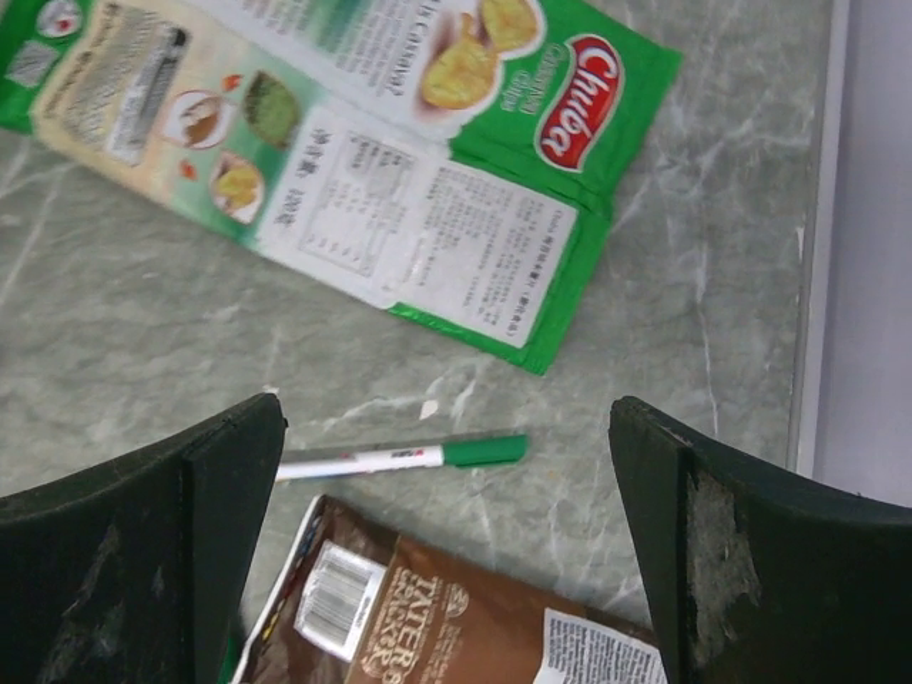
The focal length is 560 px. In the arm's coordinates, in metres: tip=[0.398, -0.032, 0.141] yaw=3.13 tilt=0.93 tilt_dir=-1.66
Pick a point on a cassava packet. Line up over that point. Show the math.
Cassava packet: pixel (428, 185)
Where the gripper would land: (432, 383)
Gap right in the image ≈ -0.004 m
Gap up in the image ≈ 0.097 m
Image right, in the arm's axes = (cos(yaw), sin(yaw)) = (cos(3.13), sin(3.13)) = (-1.000, 0.012)
Image up, in the arm's axes = (-sin(yaw), cos(yaw)) = (-0.012, -1.000)
Move = gap right × image right + gap up × image up = -0.004 × (-1.000, 0.012) + 0.097 × (-0.012, -1.000) = (0.003, -0.097) m
Goal = tip + move = (0.398, -0.032) + (0.003, -0.097) = (0.401, -0.129) m
Distance to move = √(0.003² + (-0.097)²) = 0.097 m
Already lined up (within 0.02 m)? 0.097 ≥ 0.02, so no
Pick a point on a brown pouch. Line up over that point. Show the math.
Brown pouch: pixel (456, 627)
Where the gripper would land: (432, 383)
Gap right in the image ≈ 0.010 m
Gap up in the image ≈ -0.107 m
Image right, in the arm's axes = (cos(yaw), sin(yaw)) = (cos(3.13), sin(3.13)) = (-1.000, 0.012)
Image up, in the arm's axes = (-sin(yaw), cos(yaw)) = (-0.012, -1.000)
Move = gap right × image right + gap up × image up = 0.010 × (-1.000, 0.012) + (-0.107) × (-0.012, -1.000) = (-0.009, 0.107) m
Goal = tip + move = (0.398, -0.032) + (-0.009, 0.107) = (0.389, 0.075) m
Distance to move = √((-0.009)² + 0.107²) = 0.107 m
Already lined up (within 0.02 m)? 0.107 ≥ 0.02, so no
